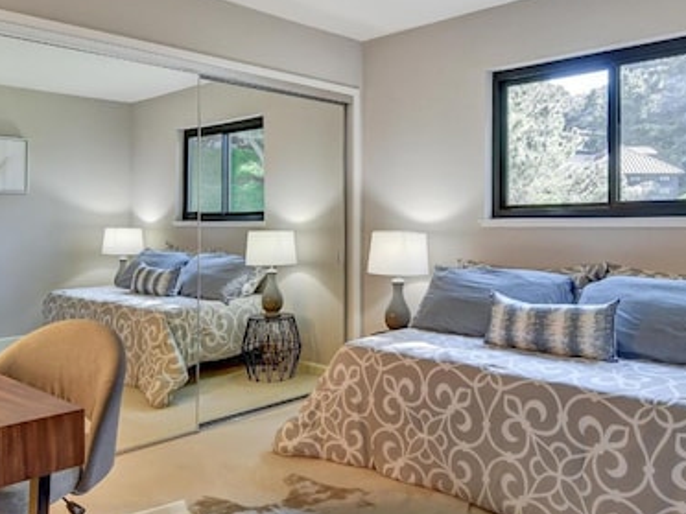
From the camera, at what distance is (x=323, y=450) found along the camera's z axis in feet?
10.0

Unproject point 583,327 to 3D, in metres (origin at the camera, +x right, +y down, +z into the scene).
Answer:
(1.05, 0.30, 2.65)

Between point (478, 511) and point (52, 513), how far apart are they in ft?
5.46

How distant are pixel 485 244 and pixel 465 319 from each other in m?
0.79

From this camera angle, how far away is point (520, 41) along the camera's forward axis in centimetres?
359

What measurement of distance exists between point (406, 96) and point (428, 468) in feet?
8.22

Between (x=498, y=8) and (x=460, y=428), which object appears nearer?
(x=460, y=428)

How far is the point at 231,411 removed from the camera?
388 cm

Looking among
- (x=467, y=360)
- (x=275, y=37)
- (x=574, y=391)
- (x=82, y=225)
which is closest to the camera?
(x=574, y=391)

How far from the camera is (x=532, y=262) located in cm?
359

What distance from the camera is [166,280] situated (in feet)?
11.8

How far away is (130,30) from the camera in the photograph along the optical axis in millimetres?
3299

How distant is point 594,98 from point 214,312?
2531 mm

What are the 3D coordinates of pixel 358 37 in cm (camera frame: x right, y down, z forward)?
(12, -155, 436)

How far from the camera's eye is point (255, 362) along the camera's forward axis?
4078 millimetres

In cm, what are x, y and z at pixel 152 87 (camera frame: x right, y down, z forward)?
(-102, -92, 347)

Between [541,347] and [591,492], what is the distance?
2.37ft

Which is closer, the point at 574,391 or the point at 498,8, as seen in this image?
the point at 574,391

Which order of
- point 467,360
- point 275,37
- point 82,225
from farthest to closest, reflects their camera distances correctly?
1. point 275,37
2. point 82,225
3. point 467,360

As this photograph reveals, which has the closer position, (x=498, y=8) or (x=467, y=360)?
(x=467, y=360)

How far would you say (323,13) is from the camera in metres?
3.91

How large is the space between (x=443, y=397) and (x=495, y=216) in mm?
1588

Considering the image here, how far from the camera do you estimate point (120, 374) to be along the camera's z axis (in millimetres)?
1913
